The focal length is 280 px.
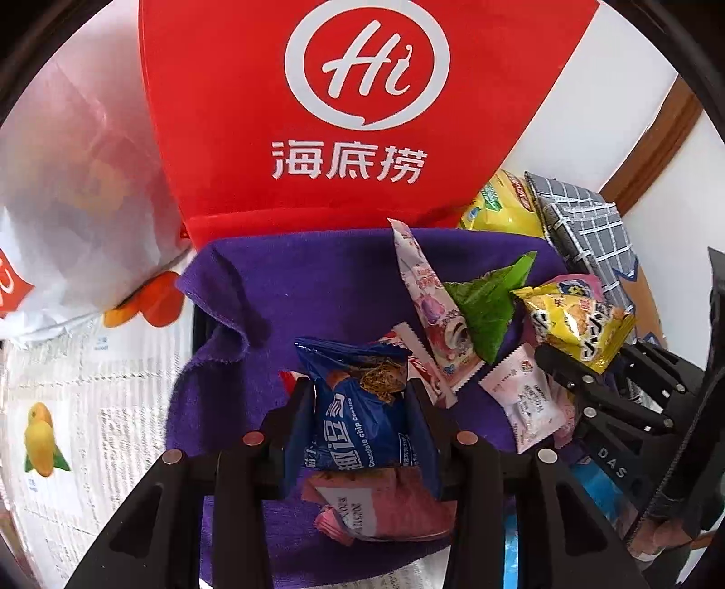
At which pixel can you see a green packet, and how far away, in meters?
[485, 304], 0.172 meters

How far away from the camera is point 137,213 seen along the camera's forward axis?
0.138 meters

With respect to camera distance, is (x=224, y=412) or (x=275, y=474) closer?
(x=275, y=474)

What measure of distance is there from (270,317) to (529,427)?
0.196 m

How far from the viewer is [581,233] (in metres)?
0.273

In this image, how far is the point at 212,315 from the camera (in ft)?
0.477

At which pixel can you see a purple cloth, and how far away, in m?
(317,281), 0.198 m

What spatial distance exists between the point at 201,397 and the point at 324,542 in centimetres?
9.9

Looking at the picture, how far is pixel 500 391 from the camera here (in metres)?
0.176

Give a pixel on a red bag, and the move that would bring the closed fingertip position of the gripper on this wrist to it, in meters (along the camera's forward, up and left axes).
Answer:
(363, 113), offset (-0.010, 0.142, -0.003)

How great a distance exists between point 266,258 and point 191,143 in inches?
3.68

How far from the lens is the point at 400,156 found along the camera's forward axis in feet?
0.492

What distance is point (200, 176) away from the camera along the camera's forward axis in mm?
131

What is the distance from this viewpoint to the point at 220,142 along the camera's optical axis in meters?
0.115

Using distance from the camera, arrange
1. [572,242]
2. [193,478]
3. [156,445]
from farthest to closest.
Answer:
[572,242], [156,445], [193,478]

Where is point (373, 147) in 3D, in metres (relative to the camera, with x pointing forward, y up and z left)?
(0.141, 0.098, -0.009)

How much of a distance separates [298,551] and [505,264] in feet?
0.918

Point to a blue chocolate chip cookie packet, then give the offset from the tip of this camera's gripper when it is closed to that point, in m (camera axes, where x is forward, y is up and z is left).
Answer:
[358,422], offset (-0.030, -0.006, -0.001)

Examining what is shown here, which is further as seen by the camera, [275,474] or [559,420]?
[559,420]

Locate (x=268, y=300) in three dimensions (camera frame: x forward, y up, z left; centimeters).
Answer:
(18.6, 1.0, 6.1)

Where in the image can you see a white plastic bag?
[68, 204]

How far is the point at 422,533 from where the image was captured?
90 mm
